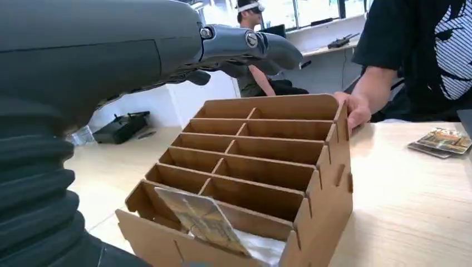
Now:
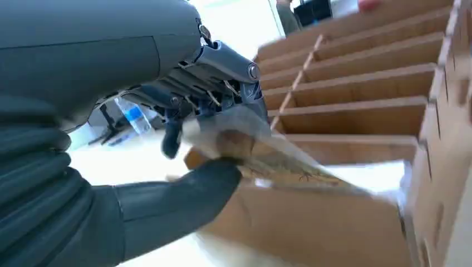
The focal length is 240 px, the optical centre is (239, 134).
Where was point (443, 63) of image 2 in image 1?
[319, 165]
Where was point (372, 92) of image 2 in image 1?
[278, 172]
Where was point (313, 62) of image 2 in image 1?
[245, 130]
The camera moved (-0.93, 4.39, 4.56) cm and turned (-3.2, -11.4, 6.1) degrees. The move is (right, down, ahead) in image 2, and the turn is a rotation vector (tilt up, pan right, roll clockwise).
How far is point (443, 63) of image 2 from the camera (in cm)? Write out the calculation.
Same point in image 1: (319, 165)
Lens distortion: small
Without the rotation = (319, 165) rotated by (3.2, 11.4, -6.1) degrees = (378, 142)
Parallax in y = 142 - 63 = 79 px
Pixels from centre = 142 - 134 = 8 px
Depth = (focal length · move down - pixels from centre · move ahead) / parallax = (240 · 4.39 - 8 · 4.56) / 79 = (1053.6 - 36.48) / 79 = 1017.12 / 79 = 12.9 cm
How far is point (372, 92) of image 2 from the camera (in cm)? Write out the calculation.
Same point in image 1: (278, 172)
Lens distortion: small
Without the rotation = (278, 172) rotated by (3.2, 11.4, -6.1) degrees = (332, 153)
Parallax in y = 153 - 92 = 61 px
Pixels from centre = 153 - 134 = 19 px
Depth = (focal length · move down - pixels from centre · move ahead) / parallax = (240 · 4.39 - 19 · 4.56) / 61 = (1053.6 - 86.64) / 61 = 966.96 / 61 = 15.9 cm
